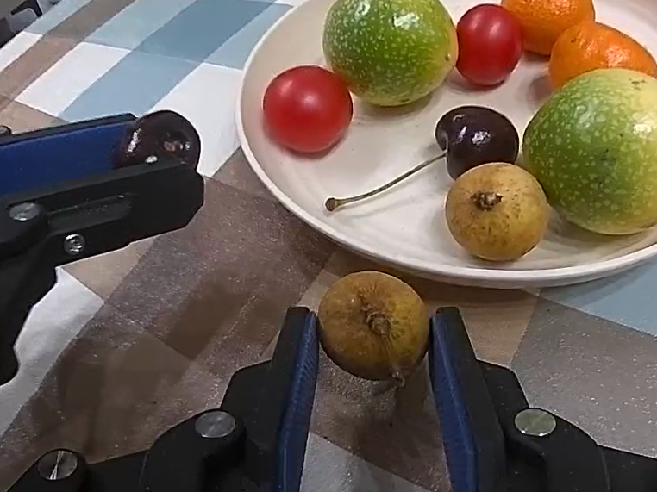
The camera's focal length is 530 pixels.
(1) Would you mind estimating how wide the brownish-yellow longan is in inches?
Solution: Just about 1.0in.
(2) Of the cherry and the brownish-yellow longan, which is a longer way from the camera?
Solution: The cherry is further away.
